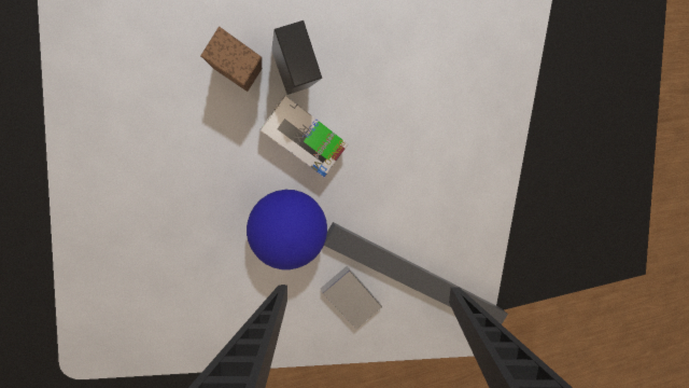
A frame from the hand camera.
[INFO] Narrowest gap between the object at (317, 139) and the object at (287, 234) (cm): 2.0
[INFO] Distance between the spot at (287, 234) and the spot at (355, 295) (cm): 12.0
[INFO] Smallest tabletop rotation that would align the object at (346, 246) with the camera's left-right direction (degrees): 30
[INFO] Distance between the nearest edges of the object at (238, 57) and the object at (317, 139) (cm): 2.6
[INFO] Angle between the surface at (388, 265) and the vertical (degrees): 90
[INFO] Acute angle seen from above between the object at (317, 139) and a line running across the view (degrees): 37
